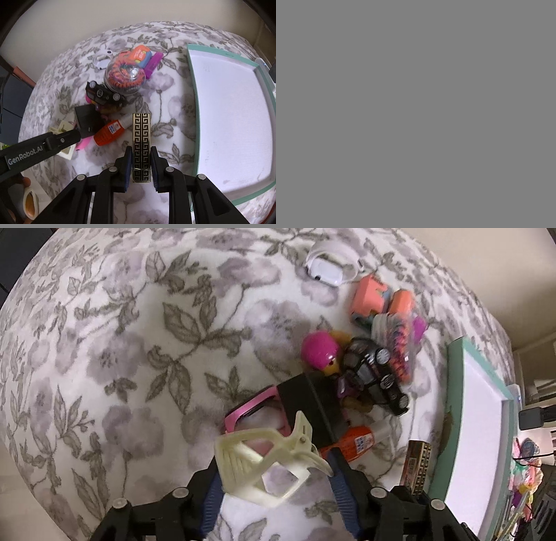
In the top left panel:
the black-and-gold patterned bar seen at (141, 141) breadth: 19 mm
